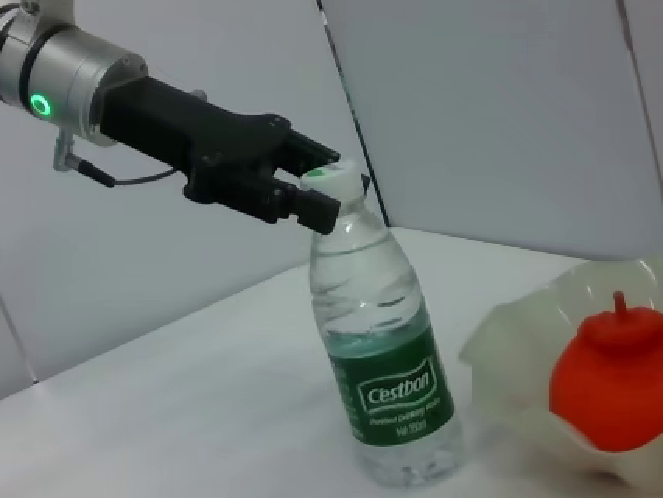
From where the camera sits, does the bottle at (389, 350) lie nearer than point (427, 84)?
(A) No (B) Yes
(B) Yes
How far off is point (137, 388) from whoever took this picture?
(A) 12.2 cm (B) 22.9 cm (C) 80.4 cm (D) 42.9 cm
(C) 80.4 cm
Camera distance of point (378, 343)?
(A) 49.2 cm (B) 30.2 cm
(A) 49.2 cm
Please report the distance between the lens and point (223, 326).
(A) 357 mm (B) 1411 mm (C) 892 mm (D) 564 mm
(C) 892 mm
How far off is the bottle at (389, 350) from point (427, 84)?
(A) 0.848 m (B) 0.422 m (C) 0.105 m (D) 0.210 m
(B) 0.422 m
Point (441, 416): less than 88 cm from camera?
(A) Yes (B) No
(A) Yes
